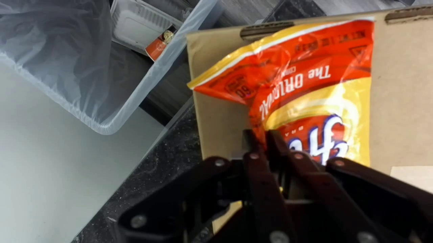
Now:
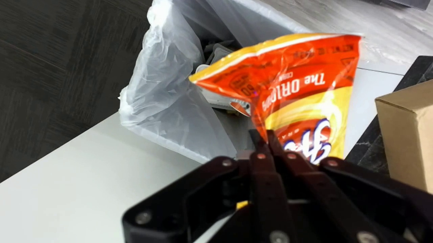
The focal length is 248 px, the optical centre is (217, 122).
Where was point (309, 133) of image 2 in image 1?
moved
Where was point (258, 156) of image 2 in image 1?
on the gripper
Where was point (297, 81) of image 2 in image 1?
moved
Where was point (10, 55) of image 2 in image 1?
out of view
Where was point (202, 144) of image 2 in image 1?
[52, 72]
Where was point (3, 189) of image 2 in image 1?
out of view
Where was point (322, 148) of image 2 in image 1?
moved
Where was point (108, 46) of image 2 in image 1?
out of view
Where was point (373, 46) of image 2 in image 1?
hidden
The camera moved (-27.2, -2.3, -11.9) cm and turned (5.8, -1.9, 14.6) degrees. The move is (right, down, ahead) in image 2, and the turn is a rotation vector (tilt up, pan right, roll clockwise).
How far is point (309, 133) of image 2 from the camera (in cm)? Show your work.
In image 1: it moved, so can't triangulate
Estimated depth ≈ 16.9 cm
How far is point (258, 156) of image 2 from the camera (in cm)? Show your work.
In image 1: it moves with the camera, so can't triangulate
Estimated depth ≈ 12.8 cm
